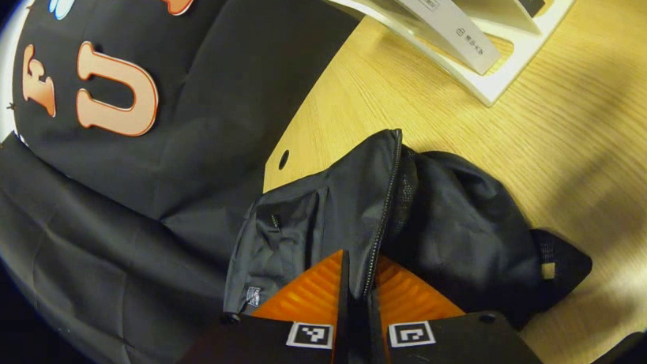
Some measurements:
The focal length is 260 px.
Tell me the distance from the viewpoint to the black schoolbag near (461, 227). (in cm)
13.8 cm
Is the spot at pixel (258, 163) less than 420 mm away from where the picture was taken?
no
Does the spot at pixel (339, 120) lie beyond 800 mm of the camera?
no
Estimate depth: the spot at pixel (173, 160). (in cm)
77.3 cm
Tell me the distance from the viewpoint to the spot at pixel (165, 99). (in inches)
23.2 in
